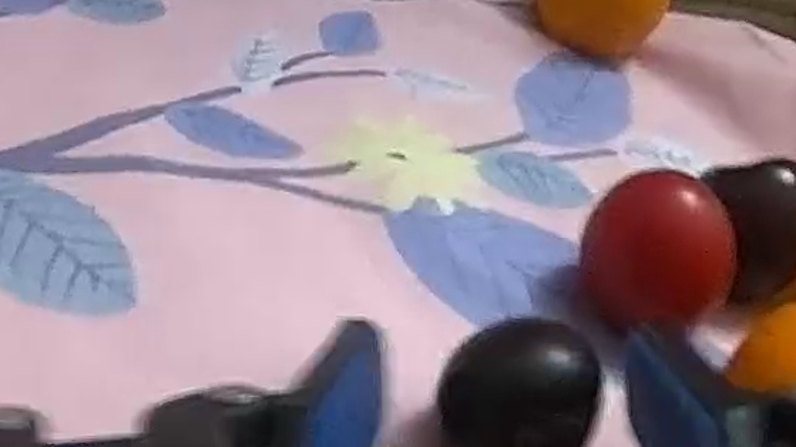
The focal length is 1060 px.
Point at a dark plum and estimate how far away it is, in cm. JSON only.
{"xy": [517, 409], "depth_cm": 14.3}
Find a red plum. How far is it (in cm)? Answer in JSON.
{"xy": [658, 246], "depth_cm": 18.0}
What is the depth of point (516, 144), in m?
0.229
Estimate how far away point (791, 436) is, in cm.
10.6
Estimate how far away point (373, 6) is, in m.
0.263
